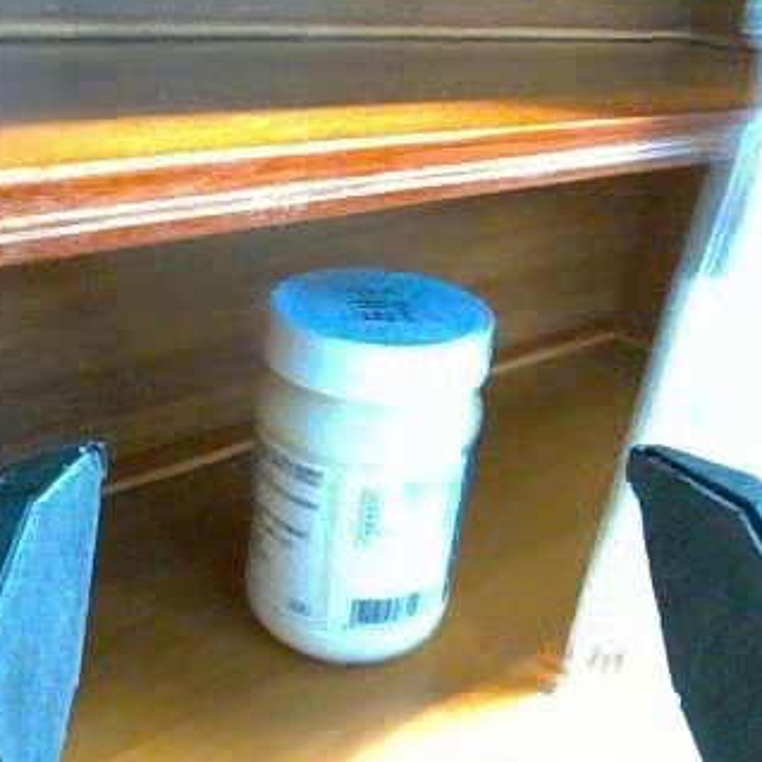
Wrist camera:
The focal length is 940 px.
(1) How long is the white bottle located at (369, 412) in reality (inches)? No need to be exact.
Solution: It measures roughly 5 in.
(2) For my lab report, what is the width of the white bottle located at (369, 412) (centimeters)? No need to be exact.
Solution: My estimate is 6 cm.
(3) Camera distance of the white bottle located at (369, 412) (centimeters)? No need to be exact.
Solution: It's 27 cm away.
